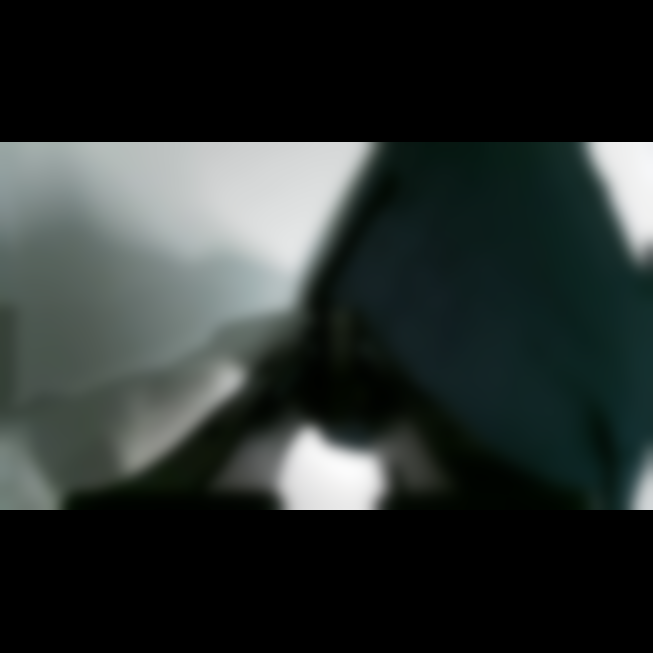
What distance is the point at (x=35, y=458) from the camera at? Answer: 3.6 inches
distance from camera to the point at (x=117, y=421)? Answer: 4.0 inches
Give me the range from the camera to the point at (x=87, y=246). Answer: 3.8 inches
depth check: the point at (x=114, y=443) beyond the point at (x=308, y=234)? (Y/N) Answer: N
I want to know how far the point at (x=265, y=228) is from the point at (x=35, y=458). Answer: 4.6 inches
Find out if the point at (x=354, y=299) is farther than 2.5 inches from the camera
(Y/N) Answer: Y
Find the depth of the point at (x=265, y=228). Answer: 4.9 inches
